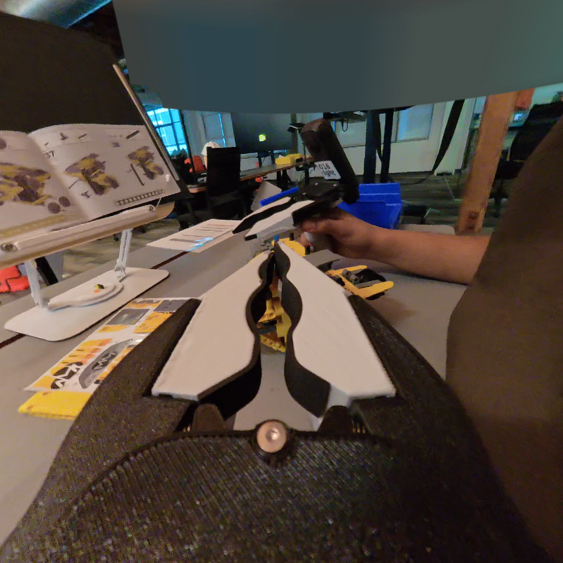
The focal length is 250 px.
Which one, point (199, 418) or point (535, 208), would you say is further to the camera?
point (535, 208)

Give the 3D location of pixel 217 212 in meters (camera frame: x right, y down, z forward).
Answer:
(-0.578, -0.623, 2.242)

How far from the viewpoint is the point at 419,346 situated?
28.1cm

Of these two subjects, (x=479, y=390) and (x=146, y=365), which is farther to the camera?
(x=479, y=390)

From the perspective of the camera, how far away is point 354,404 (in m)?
0.063

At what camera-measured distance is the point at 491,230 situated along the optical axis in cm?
260.2

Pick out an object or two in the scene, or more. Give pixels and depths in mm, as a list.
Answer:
- grey table (15, 448): 219 mm

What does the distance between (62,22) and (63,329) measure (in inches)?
190.35

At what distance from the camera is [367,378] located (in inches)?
2.71

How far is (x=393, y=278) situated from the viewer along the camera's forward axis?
416 mm

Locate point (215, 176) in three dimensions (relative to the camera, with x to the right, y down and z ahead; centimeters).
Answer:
(-55.8, -89.7, 210.6)

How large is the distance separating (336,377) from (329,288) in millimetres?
40

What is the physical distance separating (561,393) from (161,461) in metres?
0.217

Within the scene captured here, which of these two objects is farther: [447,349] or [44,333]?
[44,333]

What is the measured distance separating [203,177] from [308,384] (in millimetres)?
3562

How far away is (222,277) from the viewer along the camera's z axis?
1.587 feet

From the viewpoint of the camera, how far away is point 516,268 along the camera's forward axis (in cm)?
20.4

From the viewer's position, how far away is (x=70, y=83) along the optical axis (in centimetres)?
37.2
